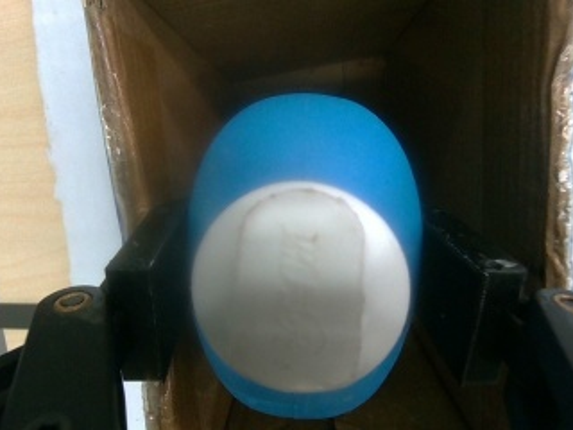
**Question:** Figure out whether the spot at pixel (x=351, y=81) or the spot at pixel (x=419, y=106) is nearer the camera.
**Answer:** The spot at pixel (x=419, y=106).

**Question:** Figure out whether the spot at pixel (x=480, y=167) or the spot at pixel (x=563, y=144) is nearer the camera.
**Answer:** The spot at pixel (x=563, y=144).

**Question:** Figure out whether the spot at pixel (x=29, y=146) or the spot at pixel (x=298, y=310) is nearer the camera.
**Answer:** The spot at pixel (x=298, y=310).

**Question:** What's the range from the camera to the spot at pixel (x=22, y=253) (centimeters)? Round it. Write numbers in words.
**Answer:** Twenty-nine centimetres.

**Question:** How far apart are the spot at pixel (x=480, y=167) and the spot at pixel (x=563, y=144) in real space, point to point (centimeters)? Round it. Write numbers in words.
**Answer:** Four centimetres.

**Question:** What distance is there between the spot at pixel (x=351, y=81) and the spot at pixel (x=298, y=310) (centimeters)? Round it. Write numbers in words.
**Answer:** Twenty centimetres.

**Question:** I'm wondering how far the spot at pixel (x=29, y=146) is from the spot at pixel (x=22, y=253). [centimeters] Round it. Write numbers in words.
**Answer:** Eight centimetres.

